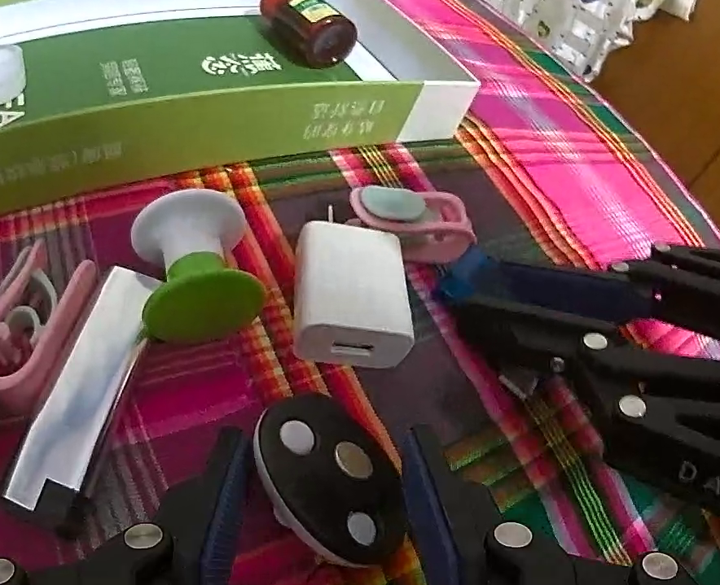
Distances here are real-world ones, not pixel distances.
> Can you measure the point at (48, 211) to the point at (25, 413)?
They're about 7.4 cm apart.
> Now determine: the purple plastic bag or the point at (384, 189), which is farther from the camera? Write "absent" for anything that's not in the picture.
absent
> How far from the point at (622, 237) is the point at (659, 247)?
Around 8.3 cm.
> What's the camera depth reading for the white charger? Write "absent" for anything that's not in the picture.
Roughly 14.0 cm.
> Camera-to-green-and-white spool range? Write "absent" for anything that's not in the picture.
I'd say 12.3 cm.
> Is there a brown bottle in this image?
yes
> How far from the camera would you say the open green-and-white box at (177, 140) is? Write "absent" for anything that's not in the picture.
Roughly 15.7 cm.
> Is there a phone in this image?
no
